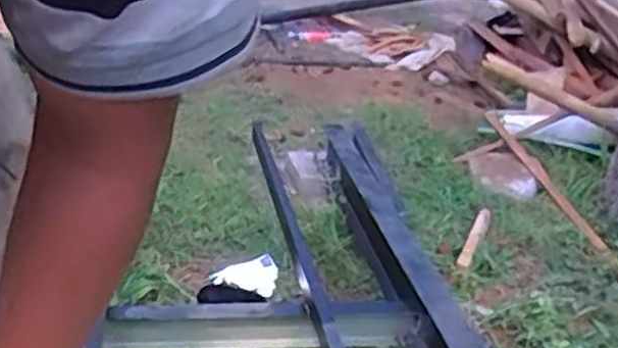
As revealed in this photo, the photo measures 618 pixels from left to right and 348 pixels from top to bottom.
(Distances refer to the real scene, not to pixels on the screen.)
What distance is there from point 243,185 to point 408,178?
680 millimetres

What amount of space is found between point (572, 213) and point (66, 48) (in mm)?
2686

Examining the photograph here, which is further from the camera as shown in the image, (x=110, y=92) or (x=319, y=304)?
(x=319, y=304)

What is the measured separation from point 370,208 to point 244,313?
0.555 meters

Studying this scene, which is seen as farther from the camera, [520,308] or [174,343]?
[520,308]

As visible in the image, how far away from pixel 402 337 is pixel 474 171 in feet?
3.910

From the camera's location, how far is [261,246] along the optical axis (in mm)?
2417

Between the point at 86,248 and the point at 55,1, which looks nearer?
the point at 55,1

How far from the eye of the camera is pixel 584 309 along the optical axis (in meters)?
2.236

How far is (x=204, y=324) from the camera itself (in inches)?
71.09

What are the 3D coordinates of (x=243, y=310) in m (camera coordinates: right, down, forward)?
(-0.163, 0.338, 1.843)

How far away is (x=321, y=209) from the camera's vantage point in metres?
2.531

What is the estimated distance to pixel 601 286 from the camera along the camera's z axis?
2.439 metres

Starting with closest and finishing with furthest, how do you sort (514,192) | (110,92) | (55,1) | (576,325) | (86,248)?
(55,1)
(110,92)
(86,248)
(576,325)
(514,192)

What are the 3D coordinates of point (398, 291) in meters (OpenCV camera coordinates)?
(0.233, 0.309, 1.993)

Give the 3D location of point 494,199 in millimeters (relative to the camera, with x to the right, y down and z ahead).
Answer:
(653, 93, 2739)

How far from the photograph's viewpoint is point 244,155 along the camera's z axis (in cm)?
273.2

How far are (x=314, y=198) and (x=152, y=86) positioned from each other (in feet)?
7.494

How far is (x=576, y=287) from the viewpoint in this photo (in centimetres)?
236.3

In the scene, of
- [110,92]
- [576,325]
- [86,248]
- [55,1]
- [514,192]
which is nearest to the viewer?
[55,1]

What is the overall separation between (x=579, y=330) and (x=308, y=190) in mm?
999

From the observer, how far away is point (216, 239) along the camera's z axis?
2463 millimetres

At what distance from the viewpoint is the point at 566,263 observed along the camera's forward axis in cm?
253.8
